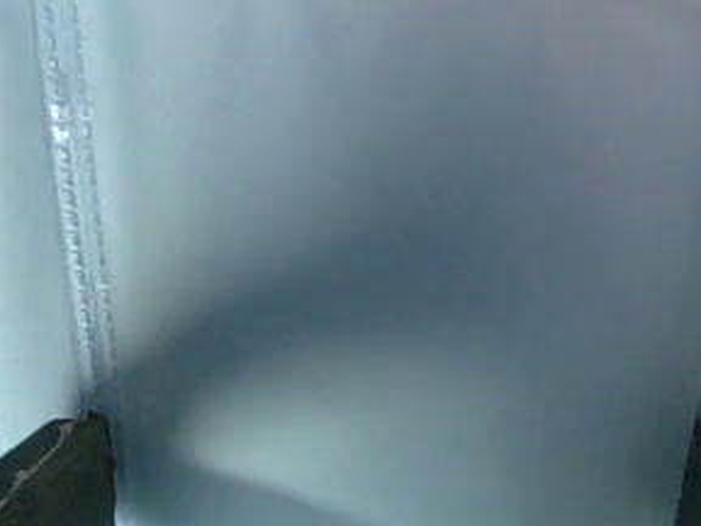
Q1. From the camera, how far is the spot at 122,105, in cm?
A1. 8.3 cm

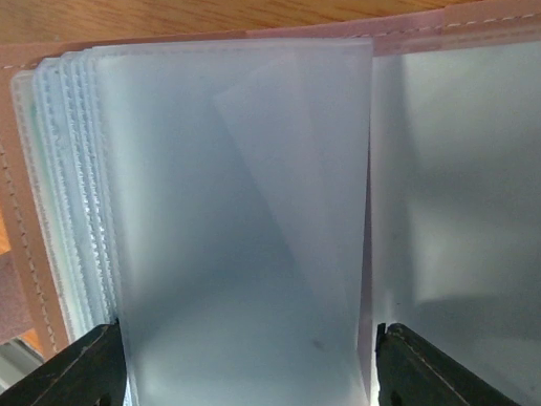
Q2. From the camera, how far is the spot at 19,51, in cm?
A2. 7.6 cm

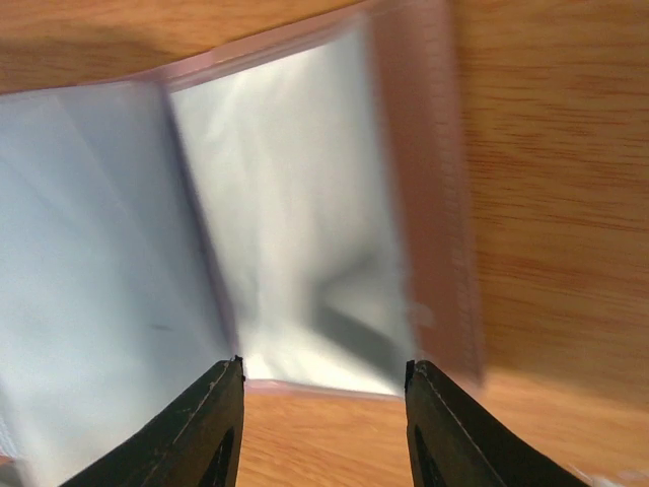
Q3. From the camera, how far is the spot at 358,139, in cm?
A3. 10.3 cm

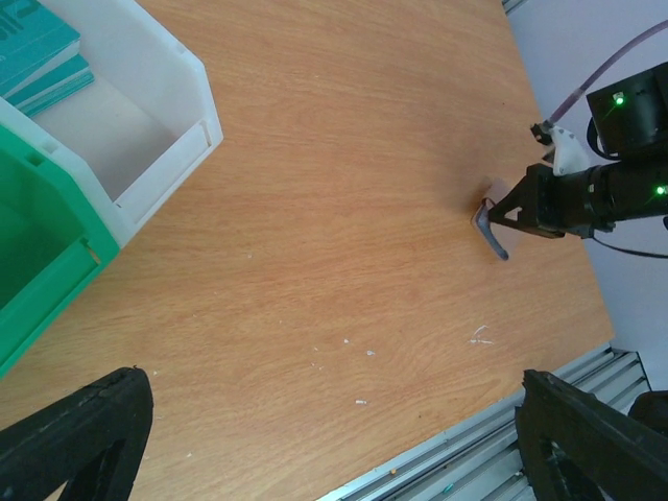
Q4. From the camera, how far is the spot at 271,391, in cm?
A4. 32.2 cm

